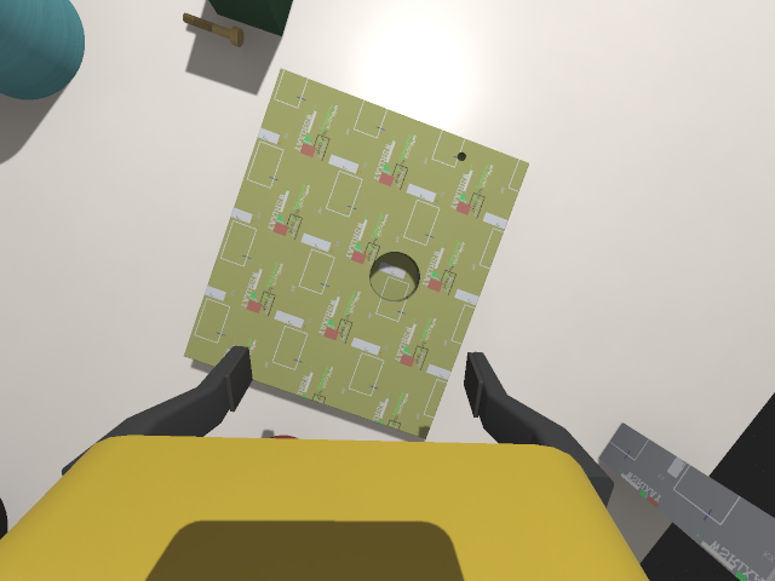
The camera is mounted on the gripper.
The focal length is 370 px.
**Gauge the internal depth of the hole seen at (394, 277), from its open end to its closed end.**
0.018 m

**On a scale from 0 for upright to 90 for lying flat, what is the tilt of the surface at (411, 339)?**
90 deg

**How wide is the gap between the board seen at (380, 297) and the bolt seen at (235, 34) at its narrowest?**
0.039 m

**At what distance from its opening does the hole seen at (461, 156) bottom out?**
0.007 m

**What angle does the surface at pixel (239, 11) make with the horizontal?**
90 deg

